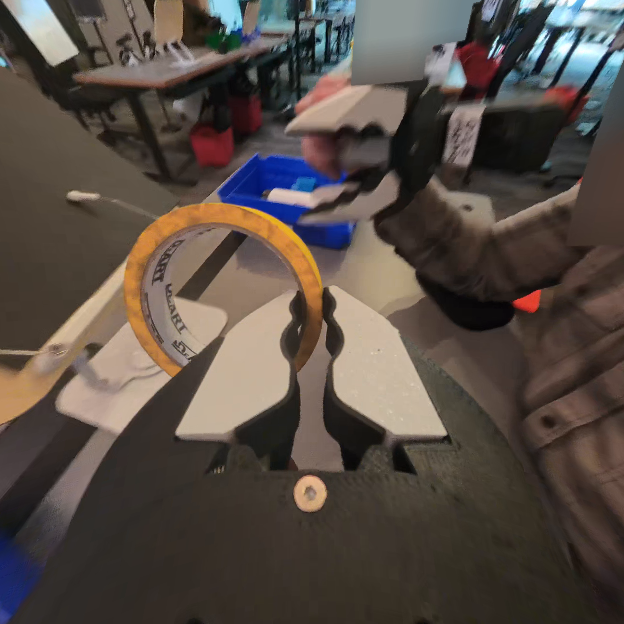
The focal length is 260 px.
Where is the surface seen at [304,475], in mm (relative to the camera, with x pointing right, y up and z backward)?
(-1, -32, -52)

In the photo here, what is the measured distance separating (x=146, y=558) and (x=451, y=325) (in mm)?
495

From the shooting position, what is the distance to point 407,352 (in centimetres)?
8.7

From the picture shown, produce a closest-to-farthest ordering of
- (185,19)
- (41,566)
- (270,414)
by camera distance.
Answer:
(270,414) < (41,566) < (185,19)

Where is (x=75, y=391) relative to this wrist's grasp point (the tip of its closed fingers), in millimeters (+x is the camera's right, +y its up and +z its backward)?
(-344, -127, -238)

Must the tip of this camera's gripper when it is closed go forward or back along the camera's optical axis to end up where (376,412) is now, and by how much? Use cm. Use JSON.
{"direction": "back", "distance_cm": 7.5}

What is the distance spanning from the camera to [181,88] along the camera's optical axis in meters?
1.931

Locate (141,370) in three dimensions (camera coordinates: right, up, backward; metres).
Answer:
(-0.259, -0.089, -0.398)

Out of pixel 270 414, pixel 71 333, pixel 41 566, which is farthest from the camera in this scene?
pixel 41 566

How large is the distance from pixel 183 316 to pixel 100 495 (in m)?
0.455

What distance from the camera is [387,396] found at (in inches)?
2.84

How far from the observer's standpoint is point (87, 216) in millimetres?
296

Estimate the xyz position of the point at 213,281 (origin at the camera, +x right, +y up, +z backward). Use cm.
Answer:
(-19.9, 6.2, -52.8)

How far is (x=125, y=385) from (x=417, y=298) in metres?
0.505

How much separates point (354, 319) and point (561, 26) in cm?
588.7

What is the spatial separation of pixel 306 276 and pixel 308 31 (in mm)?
5632

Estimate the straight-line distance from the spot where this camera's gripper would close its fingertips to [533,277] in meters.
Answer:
0.406

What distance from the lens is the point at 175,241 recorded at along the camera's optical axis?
125mm

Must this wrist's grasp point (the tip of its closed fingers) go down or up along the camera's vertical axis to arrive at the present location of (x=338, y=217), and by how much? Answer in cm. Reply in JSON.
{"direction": "up", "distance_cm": 5.9}

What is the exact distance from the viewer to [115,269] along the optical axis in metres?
0.291

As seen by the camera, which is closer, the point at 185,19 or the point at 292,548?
the point at 292,548

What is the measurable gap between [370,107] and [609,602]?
0.491 metres

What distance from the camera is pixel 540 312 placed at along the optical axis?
1.518 ft

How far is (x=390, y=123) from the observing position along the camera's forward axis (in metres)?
0.186

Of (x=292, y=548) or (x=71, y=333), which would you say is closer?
(x=292, y=548)

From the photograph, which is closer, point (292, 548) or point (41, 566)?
point (292, 548)

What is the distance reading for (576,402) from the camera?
0.944 feet
